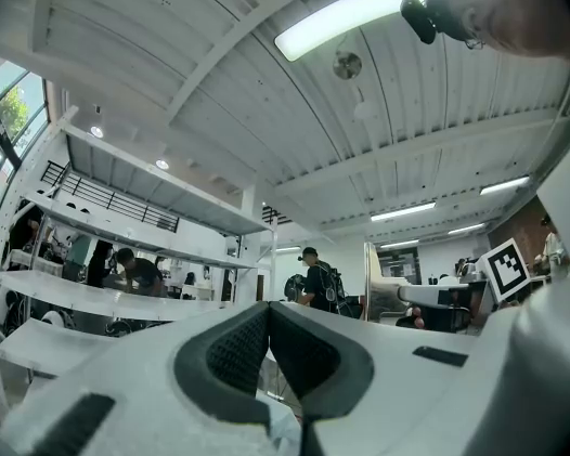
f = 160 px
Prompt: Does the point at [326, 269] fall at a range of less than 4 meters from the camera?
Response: Yes

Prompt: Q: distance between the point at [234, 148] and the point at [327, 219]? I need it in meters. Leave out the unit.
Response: 2.97

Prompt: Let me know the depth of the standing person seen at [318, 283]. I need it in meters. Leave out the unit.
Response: 1.87

